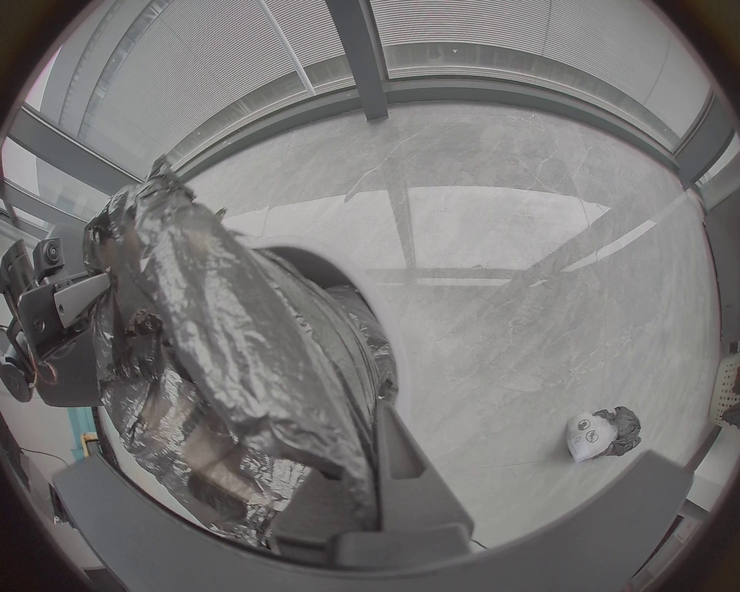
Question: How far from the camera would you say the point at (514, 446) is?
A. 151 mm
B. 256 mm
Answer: B

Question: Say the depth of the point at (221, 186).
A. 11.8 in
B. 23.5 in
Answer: B

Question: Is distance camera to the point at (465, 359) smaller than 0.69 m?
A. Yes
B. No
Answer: A

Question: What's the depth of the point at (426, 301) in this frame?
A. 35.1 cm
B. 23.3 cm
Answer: A

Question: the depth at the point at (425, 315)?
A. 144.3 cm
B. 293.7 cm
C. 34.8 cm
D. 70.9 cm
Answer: C

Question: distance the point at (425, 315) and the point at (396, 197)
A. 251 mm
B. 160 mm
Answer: A

